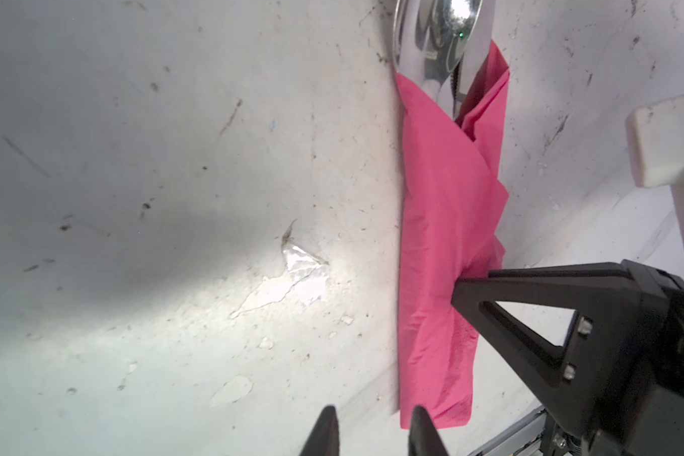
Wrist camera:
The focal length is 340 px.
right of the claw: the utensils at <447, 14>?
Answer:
Yes.
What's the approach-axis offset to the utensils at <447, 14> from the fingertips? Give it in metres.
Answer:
0.101 m.
